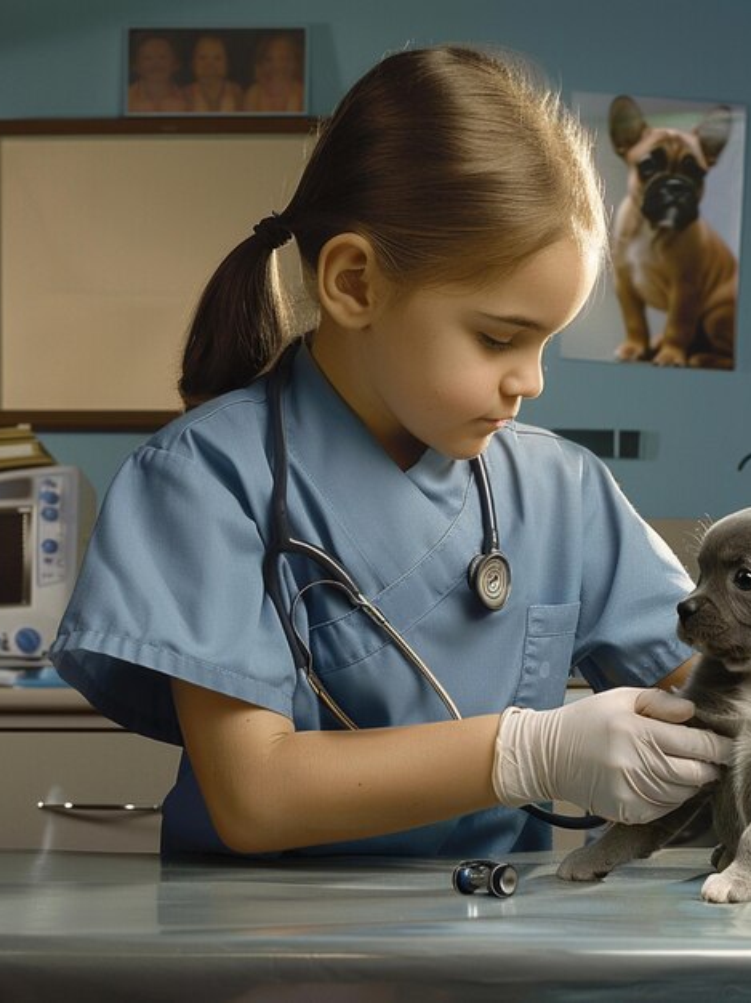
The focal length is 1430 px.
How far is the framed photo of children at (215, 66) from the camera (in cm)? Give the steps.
Opposite edges: (126, 72), (306, 72)
Physical size ≈ 36.0 cm
Apparent size = 306 - 126 = 180 px
Distance from the camera = focal length × physical size / apparent size = 1430 × 36.0 / 180 = 286.0 cm
